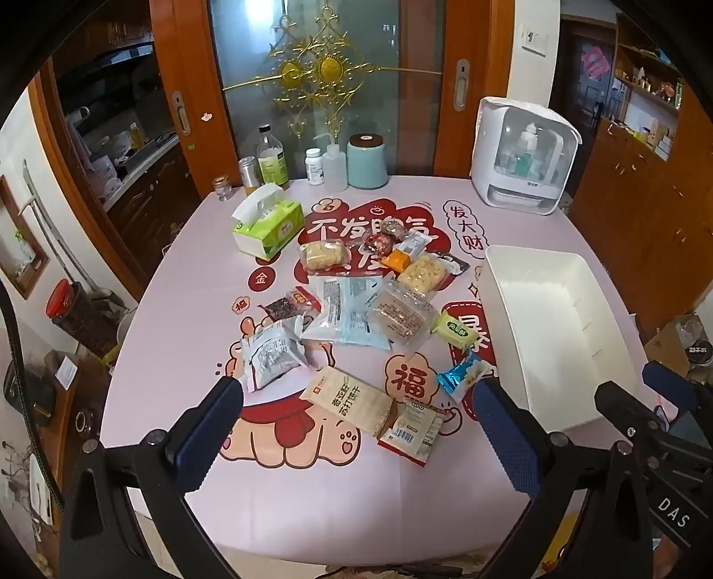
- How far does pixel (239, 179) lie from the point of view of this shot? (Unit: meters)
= 0.735
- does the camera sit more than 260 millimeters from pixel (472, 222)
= yes
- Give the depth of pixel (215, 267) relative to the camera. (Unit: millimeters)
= 535
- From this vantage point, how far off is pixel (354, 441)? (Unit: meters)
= 0.329
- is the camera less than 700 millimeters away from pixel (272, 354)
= yes
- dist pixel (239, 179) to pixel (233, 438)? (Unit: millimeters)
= 727
